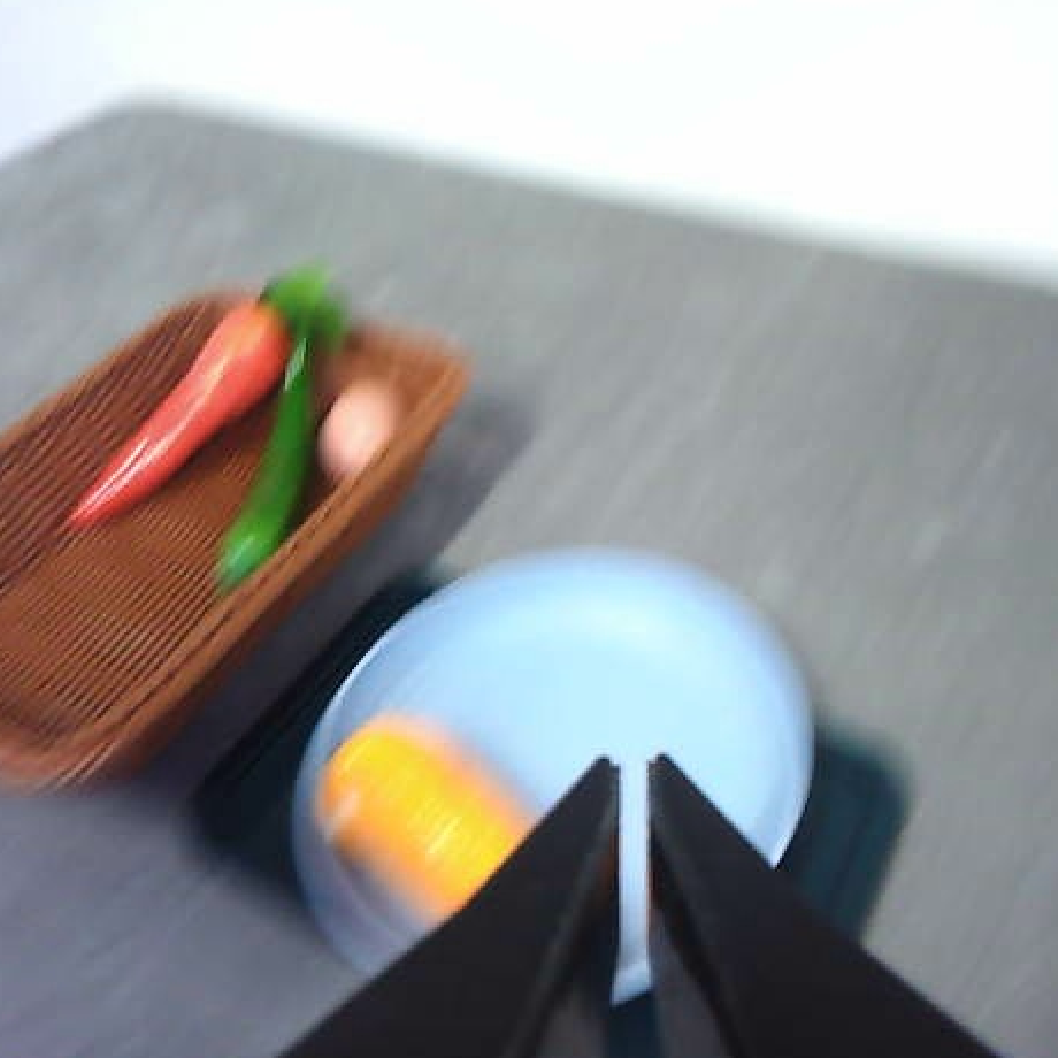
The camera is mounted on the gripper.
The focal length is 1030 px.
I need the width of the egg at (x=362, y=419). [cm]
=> 5.2cm
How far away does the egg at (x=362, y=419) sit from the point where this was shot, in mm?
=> 537mm
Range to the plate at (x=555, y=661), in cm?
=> 48.0cm
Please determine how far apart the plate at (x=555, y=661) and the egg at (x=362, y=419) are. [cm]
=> 16.8cm
